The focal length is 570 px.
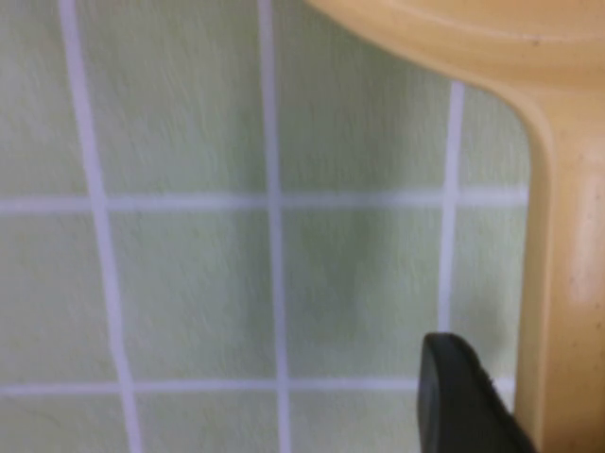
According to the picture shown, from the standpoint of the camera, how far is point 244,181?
0.131 metres

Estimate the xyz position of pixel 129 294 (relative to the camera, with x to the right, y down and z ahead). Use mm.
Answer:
(-42, 15, 141)

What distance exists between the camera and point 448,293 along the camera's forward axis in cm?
13.9

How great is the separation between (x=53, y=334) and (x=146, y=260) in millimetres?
32

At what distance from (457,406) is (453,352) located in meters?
0.019

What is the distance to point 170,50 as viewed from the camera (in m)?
0.121

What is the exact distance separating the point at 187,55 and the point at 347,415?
9.8 centimetres

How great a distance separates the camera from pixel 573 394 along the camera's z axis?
0.307ft

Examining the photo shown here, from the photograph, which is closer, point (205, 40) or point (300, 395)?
point (205, 40)

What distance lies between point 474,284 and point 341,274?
0.105 feet

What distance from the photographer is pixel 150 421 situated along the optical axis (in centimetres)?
15.3

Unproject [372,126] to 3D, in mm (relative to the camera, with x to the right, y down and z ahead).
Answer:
(16, -24, 126)

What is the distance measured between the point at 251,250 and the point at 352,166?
3.1cm

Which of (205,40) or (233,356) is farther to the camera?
(233,356)

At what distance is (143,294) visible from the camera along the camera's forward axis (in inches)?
5.55

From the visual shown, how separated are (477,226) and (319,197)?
3.7 centimetres

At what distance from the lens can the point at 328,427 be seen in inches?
6.02

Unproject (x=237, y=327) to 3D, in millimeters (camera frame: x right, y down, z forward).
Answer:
(-15, 24, 143)

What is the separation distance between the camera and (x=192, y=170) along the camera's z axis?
0.130 meters

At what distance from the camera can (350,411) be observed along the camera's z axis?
0.496ft

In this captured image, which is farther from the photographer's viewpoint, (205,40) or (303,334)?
(303,334)
